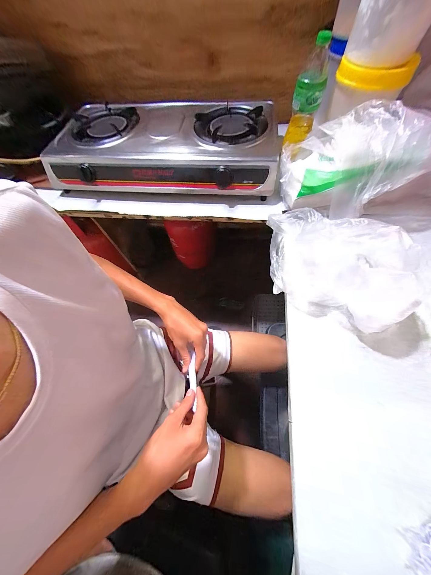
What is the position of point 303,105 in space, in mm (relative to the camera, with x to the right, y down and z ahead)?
(237, -491, 532)

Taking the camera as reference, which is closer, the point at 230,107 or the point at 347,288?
the point at 347,288

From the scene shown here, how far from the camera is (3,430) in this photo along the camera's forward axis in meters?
0.154

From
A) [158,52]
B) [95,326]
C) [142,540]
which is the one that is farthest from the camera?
[158,52]

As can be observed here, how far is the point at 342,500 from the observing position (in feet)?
1.016

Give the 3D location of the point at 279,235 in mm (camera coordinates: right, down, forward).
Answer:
(168, -135, 517)

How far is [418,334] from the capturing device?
408 millimetres

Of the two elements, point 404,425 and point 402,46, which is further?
point 402,46

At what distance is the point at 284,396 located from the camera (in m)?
0.653

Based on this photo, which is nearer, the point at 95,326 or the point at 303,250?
the point at 95,326

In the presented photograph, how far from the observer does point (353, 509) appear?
0.995 ft

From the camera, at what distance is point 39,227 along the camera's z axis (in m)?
0.214

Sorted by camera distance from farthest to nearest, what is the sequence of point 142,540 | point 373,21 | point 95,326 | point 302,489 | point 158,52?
point 158,52, point 142,540, point 373,21, point 302,489, point 95,326

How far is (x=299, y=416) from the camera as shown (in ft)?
1.262

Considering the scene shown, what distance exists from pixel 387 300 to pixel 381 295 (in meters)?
0.011

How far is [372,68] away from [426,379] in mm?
662

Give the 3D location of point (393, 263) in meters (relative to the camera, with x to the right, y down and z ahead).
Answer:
(0.311, -0.042, 0.345)

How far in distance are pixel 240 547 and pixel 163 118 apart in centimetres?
131.0

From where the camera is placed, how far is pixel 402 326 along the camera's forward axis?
417 mm

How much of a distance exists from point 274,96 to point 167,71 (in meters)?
0.427

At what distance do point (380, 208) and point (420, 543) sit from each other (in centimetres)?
64.3

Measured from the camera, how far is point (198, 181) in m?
0.575

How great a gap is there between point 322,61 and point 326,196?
292 mm
